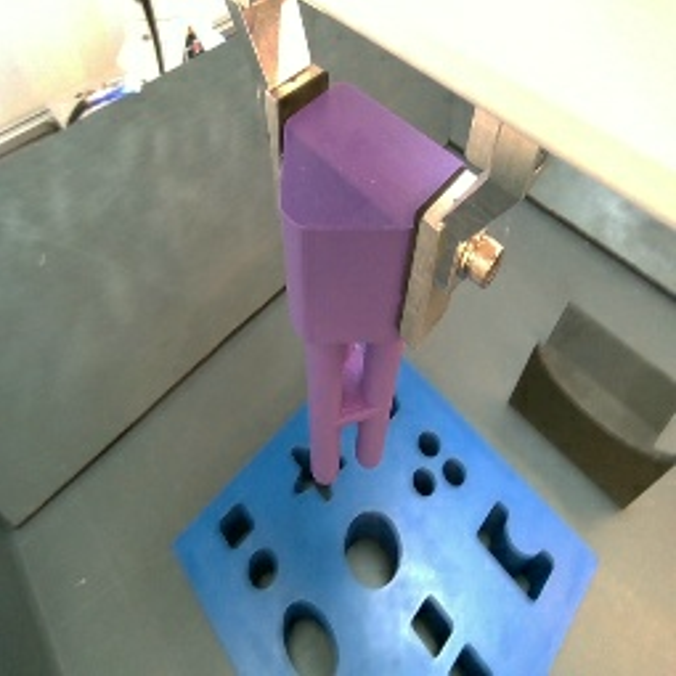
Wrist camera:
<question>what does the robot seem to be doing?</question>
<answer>it looks like it's trying to fit a pegged piece into the matching holes in a board.</answer>
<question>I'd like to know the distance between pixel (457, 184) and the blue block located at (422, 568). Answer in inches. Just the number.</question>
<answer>9</answer>
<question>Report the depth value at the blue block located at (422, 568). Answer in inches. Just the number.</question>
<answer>12</answer>
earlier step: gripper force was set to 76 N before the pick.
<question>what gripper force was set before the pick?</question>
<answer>76 N</answer>
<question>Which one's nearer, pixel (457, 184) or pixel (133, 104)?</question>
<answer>pixel (457, 184)</answer>
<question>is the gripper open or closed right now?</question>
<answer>closed around an object</answer>
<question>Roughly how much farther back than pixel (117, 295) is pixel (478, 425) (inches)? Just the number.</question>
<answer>2</answer>
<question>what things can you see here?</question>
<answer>a purple block with pegs, a blue board with shaped holes, a dark block with a curved cutout, and metal gripper fingers.</answer>
